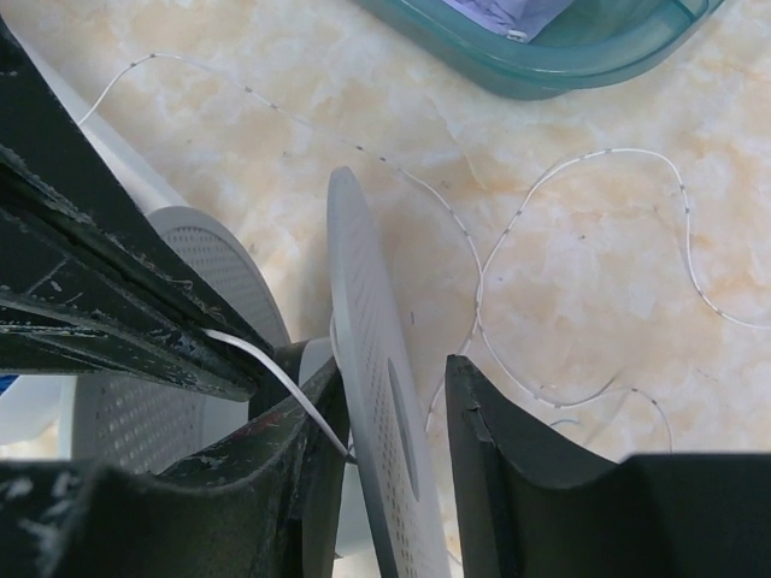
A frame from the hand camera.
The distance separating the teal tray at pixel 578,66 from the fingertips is 0.17 m.
